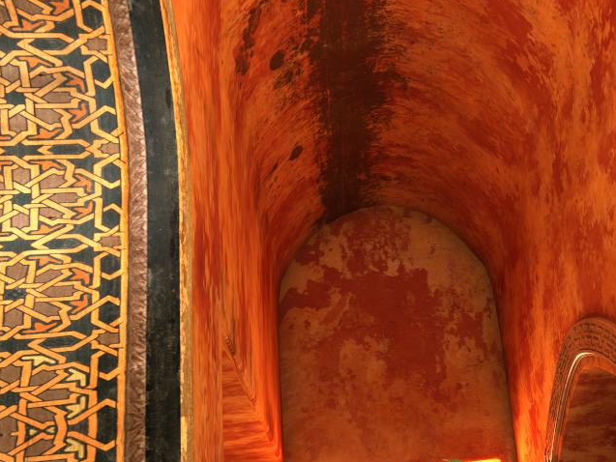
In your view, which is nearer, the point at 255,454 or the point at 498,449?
the point at 255,454

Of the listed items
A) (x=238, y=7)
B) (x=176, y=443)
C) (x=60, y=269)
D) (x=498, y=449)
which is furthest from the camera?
(x=498, y=449)

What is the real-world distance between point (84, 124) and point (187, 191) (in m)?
0.45

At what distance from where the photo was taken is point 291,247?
8013 millimetres

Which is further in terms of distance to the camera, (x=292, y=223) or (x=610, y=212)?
(x=292, y=223)

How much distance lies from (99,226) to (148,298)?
0.35m

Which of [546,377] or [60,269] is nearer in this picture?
[60,269]

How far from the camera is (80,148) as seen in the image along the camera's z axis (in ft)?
11.9

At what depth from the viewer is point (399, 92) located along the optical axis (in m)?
6.80

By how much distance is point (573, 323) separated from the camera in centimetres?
521

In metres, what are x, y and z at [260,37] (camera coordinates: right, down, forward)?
(-0.27, -1.16, 5.47)

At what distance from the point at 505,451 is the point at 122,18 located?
523 cm

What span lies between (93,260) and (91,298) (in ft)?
0.50

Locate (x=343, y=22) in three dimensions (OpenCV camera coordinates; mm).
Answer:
(233, -1404, 5981)

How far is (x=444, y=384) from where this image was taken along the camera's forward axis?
7598mm

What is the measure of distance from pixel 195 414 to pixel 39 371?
54 cm

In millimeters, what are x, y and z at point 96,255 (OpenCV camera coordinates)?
(-760, 107, 3463)

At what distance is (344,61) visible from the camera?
6348 mm

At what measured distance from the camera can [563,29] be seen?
197 inches

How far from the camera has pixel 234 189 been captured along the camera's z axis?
5174mm

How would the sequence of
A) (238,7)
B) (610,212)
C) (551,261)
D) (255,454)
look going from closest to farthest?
(610,212) < (238,7) < (551,261) < (255,454)

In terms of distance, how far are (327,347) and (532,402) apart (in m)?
2.11

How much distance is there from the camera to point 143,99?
3630 mm
